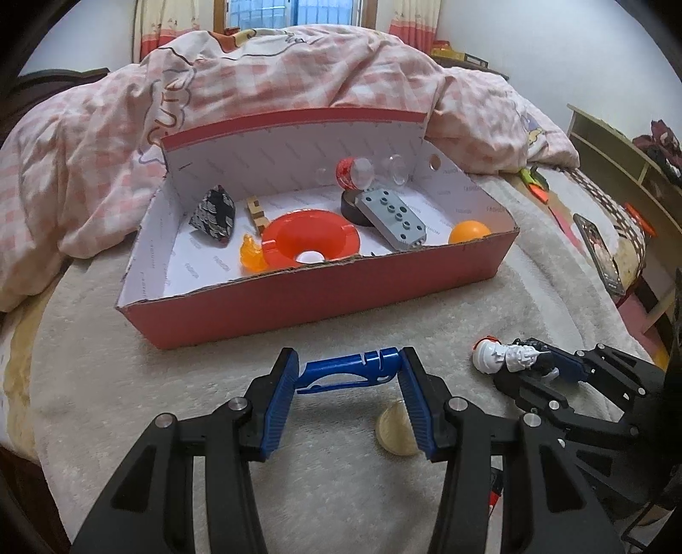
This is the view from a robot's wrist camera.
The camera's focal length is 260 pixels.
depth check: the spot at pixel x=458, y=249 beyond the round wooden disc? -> Yes.
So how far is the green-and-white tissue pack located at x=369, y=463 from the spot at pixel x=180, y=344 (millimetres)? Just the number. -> Not in the image.
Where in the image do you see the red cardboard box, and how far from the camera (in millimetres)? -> x=320, y=293, 145 mm
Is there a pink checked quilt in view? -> Yes.
